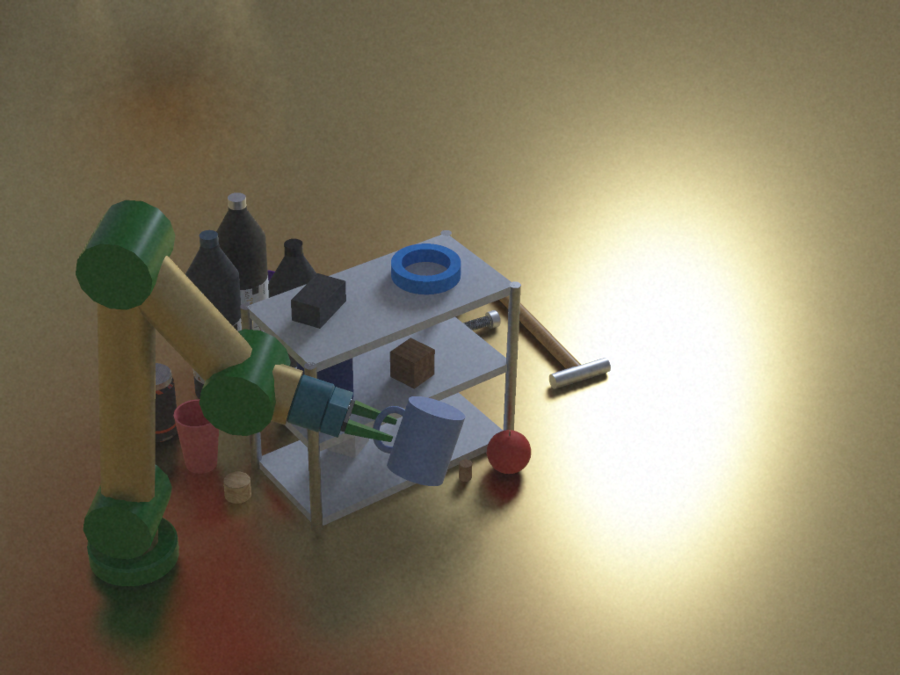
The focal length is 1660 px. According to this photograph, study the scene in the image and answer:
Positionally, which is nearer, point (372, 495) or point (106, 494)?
point (106, 494)

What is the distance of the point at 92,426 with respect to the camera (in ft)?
9.038

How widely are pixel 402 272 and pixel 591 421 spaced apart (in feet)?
1.527

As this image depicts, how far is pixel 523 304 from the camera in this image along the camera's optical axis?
306.7 cm

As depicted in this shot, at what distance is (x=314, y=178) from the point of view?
343.1 centimetres

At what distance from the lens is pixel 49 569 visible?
2478 millimetres

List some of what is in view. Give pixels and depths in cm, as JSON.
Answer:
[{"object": "cylinder", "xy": [465, 470], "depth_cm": 264.1}]

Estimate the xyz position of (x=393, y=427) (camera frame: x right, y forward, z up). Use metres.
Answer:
(-0.094, 2.740, -0.149)

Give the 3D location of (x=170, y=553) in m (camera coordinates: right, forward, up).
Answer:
(-0.414, 2.463, -0.320)

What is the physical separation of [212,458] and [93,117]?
4.122ft

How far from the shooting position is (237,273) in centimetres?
270.8

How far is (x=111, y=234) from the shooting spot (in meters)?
2.128

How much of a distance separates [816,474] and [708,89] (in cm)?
135.6

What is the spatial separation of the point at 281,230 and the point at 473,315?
1.542ft

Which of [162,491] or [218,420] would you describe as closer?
[218,420]

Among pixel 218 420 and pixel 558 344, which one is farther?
pixel 558 344

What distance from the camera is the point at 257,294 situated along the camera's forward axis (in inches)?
111.54

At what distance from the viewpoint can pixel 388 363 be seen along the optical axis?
2636 mm
